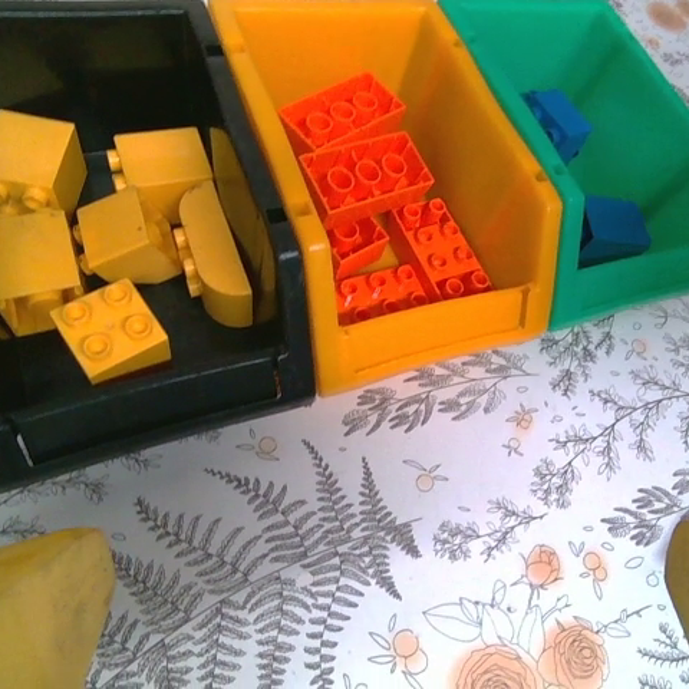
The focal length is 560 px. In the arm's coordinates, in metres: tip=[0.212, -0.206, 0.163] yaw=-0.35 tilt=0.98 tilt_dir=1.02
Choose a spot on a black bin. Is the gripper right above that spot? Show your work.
Black bin: pixel (144, 409)
Spot straight below the gripper: (285, 607)
Gap right in the image ≈ -0.060 m
Gap up in the image ≈ 0.062 m
Image right, in the arm's axes = (cos(yaw), sin(yaw)) = (cos(-0.35), sin(-0.35)) = (0.939, -0.343)
Image up, in the arm's axes = (-sin(yaw), cos(yaw)) = (0.343, 0.939)
Move = gap right × image right + gap up × image up = -0.060 × (0.939, -0.343) + 0.062 × (0.343, 0.939) = (-0.035, 0.079) m
Goal = tip + move = (0.212, -0.206) + (-0.035, 0.079) = (0.177, -0.127) m
Length of the move = √((-0.035)² + 0.079²) = 0.086 m
Lined up (within 0.02 m)? 0.086 ≥ 0.02, so no
